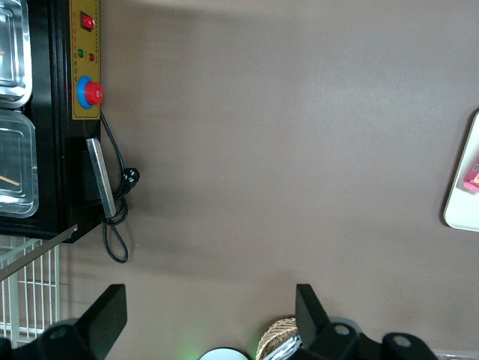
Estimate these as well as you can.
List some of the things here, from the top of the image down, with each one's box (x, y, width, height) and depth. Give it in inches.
black electric machine: [0, 0, 103, 242]; 17.9 in
clear plastic container: [0, 110, 38, 108]; 19.1 in
white tray: [444, 112, 35, 120]; 23.7 in
white wire basket: [0, 236, 60, 112]; 27.6 in
wicker basket: [255, 317, 43, 43]; 25.6 in

